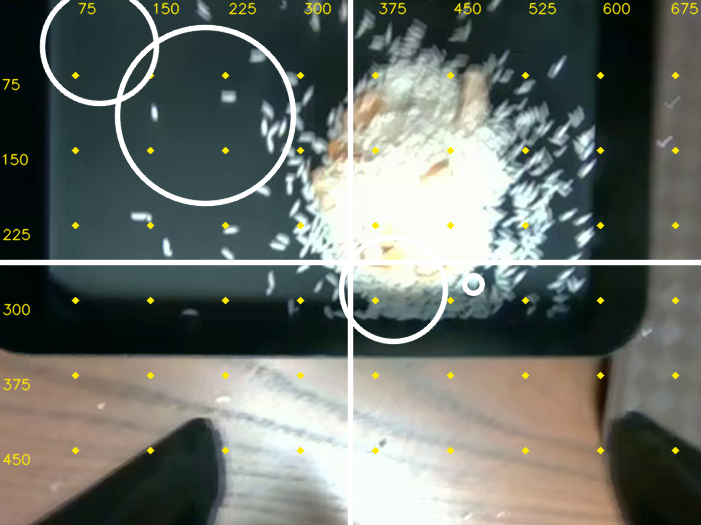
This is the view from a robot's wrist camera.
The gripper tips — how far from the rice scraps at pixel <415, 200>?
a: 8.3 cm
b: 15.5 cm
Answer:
b
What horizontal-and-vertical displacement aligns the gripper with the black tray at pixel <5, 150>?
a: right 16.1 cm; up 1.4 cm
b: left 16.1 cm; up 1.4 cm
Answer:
b
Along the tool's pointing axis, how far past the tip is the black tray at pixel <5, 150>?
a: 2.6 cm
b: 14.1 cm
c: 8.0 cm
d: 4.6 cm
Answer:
b
